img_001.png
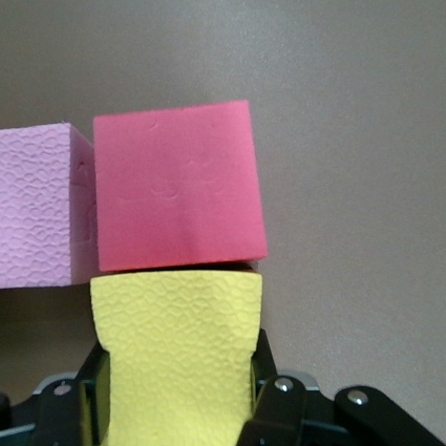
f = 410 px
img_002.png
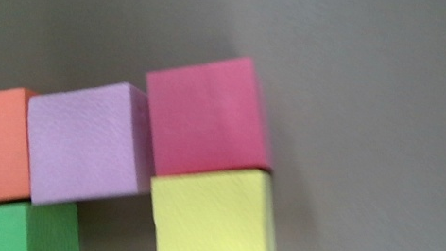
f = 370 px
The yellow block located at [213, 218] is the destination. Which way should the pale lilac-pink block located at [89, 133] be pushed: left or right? right
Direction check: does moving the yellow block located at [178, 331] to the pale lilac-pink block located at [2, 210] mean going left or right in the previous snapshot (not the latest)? left
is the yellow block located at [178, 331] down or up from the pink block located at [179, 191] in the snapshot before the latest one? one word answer down
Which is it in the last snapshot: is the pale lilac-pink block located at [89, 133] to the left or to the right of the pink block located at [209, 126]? left
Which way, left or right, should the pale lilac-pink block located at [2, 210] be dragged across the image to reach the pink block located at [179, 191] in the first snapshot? right
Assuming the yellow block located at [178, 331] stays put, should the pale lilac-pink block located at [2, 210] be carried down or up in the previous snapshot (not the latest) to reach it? down
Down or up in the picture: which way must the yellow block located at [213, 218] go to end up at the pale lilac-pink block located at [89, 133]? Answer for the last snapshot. up
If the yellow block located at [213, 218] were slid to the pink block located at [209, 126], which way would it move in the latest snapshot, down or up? up
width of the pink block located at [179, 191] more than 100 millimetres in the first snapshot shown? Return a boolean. false
